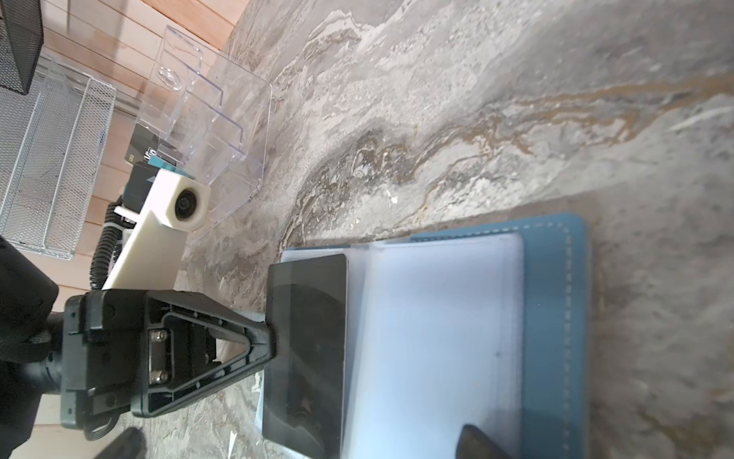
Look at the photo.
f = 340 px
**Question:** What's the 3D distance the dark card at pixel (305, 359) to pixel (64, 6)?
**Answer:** Estimated: 73.7 cm.

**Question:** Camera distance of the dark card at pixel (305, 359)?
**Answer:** About 15.8 cm.

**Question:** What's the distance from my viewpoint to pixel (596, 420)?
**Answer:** Pixel (596, 420) sits about 9.4 cm away.

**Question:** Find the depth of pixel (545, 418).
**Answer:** Roughly 9.3 cm from the viewpoint.

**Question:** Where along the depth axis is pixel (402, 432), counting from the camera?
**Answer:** 11.4 cm from the camera.

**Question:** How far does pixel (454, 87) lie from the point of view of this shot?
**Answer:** 15.6 cm, roughly.

